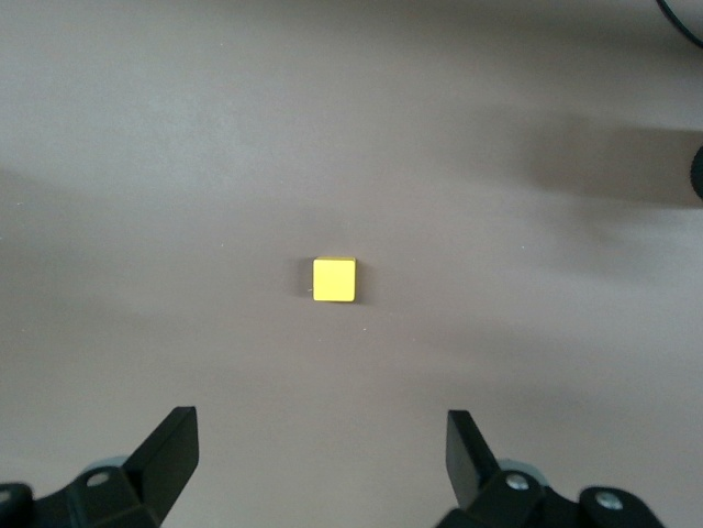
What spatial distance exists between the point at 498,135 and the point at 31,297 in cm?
66.5

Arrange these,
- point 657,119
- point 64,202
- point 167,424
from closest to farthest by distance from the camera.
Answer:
point 167,424 < point 657,119 < point 64,202

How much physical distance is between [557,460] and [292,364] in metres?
0.391

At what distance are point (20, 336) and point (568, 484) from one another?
795mm

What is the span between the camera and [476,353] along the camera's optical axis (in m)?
0.573

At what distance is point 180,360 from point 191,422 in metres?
0.484

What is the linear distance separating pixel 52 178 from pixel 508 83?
609 millimetres

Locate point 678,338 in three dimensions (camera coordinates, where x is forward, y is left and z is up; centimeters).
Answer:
(56.2, -43.3, -9.7)

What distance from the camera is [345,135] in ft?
1.790

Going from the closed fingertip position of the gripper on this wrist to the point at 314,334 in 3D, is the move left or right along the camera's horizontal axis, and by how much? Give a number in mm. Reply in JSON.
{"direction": "left", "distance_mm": 43}

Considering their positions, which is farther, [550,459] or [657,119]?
[550,459]

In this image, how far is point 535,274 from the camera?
21.98 inches

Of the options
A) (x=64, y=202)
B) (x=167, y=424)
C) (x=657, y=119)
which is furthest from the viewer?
(x=64, y=202)

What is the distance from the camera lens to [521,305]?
564 mm

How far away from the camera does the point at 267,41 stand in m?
0.535

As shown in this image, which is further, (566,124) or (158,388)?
(158,388)

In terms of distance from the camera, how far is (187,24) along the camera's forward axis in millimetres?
536

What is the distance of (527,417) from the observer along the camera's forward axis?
58.1cm

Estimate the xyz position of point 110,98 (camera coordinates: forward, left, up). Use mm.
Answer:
(549, 318, 218)

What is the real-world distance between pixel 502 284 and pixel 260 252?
1.060 ft

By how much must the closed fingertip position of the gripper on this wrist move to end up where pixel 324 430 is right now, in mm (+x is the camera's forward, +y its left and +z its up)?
(428, 31, -170)

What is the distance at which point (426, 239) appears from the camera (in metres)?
0.558

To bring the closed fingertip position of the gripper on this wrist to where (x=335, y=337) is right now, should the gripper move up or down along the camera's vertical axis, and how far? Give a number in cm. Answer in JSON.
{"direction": "down", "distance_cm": 3.7}

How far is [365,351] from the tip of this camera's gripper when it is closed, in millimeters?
418

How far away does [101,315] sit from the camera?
1.910 feet

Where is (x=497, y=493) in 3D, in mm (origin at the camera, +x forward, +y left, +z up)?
(101, -34, -55)
